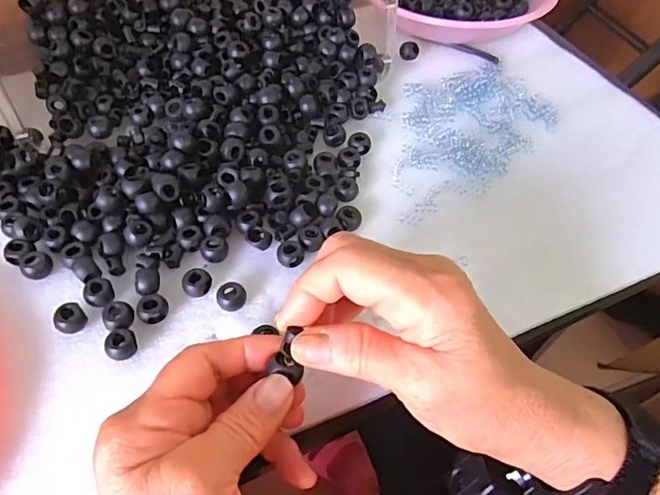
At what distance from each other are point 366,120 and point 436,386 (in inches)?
10.51

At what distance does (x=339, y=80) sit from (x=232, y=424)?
299 mm

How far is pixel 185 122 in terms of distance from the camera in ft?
1.214

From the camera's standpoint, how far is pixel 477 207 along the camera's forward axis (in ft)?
1.181

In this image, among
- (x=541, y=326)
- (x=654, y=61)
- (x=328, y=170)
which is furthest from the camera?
(x=654, y=61)

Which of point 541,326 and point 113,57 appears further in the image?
point 113,57

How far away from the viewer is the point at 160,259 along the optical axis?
0.317 meters

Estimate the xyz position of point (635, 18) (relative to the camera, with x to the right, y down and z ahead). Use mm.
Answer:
(724, -542, 1180)

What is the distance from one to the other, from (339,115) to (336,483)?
74.8 cm

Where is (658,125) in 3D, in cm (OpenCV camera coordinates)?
(26.6, -9.9, 40.3)

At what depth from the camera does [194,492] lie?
0.184 meters

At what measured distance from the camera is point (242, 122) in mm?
369

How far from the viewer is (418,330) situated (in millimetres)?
202

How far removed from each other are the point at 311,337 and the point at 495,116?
0.283m

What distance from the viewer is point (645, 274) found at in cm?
33.4

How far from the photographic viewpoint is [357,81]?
1.364 ft

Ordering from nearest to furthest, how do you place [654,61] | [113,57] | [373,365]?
[373,365], [113,57], [654,61]

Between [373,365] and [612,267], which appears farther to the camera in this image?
[612,267]

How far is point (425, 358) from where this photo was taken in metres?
0.200

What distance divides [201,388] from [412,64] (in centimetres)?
35.3

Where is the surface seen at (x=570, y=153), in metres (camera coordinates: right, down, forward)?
(0.194, -0.076, 0.402)

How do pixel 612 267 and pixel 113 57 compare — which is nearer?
pixel 612 267

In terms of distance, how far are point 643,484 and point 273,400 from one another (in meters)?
0.167
